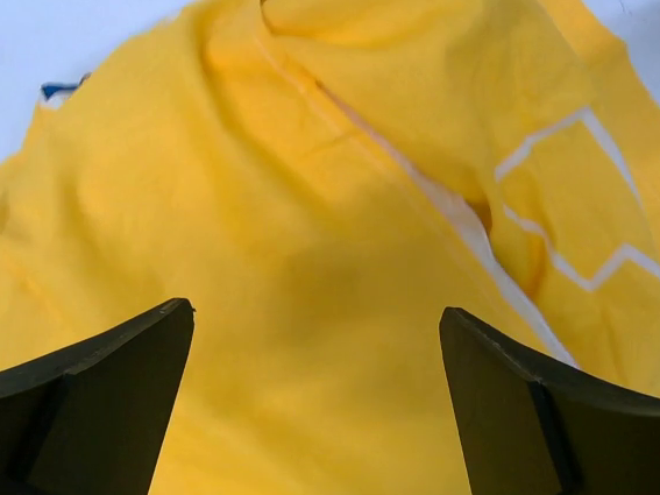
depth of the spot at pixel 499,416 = 96 millimeters
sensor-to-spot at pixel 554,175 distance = 256 millimeters
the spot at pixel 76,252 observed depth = 239 millimeters
